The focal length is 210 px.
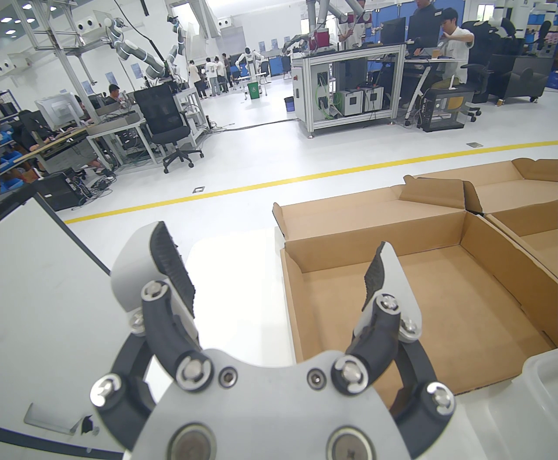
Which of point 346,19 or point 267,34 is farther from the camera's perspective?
point 267,34

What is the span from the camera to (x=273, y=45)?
5090mm

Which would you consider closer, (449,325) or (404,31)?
(449,325)

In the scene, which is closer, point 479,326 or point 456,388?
point 456,388

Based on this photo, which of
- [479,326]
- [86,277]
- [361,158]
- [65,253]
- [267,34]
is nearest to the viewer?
[479,326]

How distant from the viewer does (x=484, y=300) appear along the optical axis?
0.272 meters

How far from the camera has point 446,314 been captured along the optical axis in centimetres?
27.1

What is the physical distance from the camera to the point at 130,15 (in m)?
3.056

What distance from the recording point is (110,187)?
297.3 cm

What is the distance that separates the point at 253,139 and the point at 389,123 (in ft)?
6.600

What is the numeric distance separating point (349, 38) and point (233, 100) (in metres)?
3.695

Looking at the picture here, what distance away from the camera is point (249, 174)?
2.374m

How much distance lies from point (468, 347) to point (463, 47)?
3.666m

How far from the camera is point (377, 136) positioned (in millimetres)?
2575

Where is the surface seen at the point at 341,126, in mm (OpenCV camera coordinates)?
(1054, -1597, 3067)

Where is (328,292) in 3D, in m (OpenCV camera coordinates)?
(0.093, 0.095, 0.335)

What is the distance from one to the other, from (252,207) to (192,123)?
2.570 meters

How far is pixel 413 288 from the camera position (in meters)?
0.311

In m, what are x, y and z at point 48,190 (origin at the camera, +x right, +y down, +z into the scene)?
(-2.971, -0.575, 2.570)

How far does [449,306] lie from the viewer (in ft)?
0.916

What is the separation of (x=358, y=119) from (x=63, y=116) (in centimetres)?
441.8

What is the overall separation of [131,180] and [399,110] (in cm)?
408.3

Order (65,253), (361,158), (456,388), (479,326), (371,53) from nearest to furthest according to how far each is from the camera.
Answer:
(456,388) → (479,326) → (65,253) → (361,158) → (371,53)
